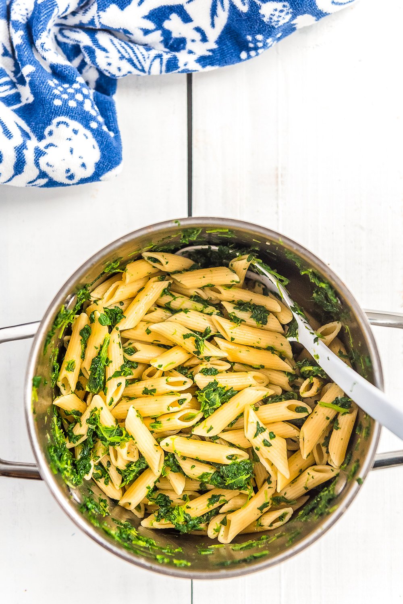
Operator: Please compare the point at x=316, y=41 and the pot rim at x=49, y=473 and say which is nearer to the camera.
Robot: the pot rim at x=49, y=473
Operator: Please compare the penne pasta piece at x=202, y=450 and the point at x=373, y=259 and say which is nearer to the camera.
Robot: the penne pasta piece at x=202, y=450
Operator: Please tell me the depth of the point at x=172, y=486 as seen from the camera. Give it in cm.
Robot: 40.9cm
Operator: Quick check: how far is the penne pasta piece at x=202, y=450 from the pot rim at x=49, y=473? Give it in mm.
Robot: 91mm
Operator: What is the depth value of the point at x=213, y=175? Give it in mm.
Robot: 448mm
